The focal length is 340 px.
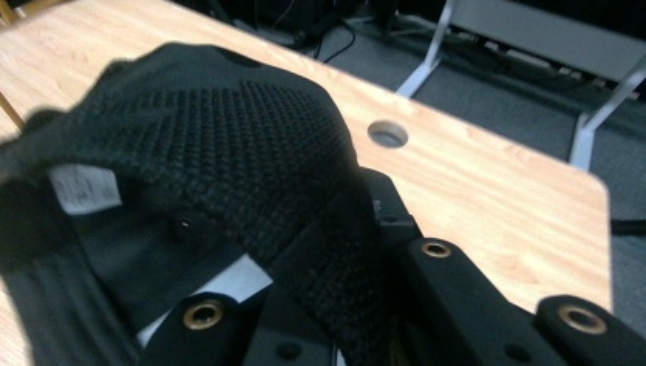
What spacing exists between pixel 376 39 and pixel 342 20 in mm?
236

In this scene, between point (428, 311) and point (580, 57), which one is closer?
point (428, 311)

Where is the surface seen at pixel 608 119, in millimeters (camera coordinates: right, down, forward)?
(1331, -296, 1565)

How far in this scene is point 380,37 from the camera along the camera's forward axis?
185.0 centimetres

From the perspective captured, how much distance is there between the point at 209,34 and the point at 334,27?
1515mm

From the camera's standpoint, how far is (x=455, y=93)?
157.3 centimetres

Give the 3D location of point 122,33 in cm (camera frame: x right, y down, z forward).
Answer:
(-30.2, -22.6, 49.9)

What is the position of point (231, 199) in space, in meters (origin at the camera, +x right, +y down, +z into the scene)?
(-0.016, 0.003, 0.058)

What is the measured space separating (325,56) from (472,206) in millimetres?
1477

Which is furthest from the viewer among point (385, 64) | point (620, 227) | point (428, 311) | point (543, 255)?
point (385, 64)

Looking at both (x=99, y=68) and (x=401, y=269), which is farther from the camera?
(x=99, y=68)

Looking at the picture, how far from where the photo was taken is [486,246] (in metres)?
0.317

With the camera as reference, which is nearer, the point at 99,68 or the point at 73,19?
the point at 99,68

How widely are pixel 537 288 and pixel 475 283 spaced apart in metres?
0.291

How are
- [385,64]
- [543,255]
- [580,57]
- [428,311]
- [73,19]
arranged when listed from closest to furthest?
1. [428,311]
2. [543,255]
3. [73,19]
4. [580,57]
5. [385,64]

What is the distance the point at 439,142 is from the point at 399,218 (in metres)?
0.348

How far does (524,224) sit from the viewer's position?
33.9 cm

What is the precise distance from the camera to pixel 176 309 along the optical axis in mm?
61

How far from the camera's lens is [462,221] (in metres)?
0.334

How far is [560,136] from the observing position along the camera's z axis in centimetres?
144.3

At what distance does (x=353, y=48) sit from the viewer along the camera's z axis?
1748 mm

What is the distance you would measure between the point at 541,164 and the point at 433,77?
135.8 centimetres

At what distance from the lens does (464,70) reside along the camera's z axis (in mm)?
1718
